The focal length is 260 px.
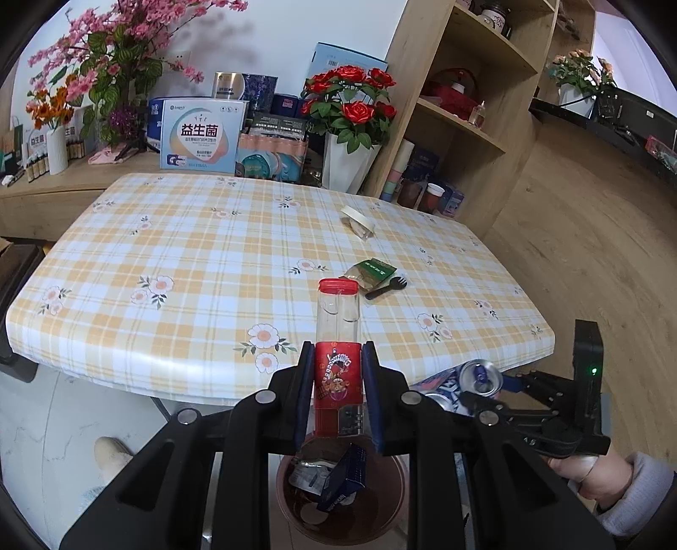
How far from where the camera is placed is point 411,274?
519 mm

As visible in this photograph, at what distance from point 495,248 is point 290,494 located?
1078 millimetres

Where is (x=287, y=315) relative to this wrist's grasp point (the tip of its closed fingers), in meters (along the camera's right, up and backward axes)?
(-0.067, -0.012, -0.218)

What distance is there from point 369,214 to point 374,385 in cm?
63.4

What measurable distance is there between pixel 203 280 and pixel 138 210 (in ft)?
0.913

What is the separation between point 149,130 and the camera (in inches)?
26.96

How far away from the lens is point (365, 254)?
51.9 centimetres

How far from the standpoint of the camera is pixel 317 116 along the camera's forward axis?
2.106 feet

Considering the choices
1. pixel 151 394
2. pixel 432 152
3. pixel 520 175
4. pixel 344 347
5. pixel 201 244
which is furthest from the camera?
pixel 432 152

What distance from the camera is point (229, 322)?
0.310 m

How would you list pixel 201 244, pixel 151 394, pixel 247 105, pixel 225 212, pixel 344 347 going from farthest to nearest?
pixel 247 105, pixel 225 212, pixel 201 244, pixel 151 394, pixel 344 347

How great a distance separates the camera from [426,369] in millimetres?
350

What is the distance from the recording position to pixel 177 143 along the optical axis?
61.3 centimetres

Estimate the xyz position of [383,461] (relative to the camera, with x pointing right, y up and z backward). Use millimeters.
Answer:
(102, -391, -461)

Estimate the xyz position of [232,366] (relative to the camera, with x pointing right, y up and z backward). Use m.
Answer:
(-0.119, -0.097, -0.268)

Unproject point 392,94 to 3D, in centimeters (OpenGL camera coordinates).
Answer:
(18.3, 60.8, -67.8)

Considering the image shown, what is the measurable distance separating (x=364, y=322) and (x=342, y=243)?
204mm

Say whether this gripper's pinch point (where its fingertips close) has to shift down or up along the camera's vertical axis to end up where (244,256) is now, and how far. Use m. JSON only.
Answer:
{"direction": "up", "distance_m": 0.076}

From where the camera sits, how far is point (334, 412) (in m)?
0.108

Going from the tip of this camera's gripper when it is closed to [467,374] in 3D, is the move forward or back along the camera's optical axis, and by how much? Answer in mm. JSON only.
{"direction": "forward", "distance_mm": 119}

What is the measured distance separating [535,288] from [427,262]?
501mm

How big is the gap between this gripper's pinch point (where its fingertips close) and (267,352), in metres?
0.192

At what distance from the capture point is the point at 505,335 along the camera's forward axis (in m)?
0.458

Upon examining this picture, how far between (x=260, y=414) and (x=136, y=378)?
0.272 metres

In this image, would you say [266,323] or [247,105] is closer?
[266,323]

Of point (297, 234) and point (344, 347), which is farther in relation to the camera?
point (297, 234)
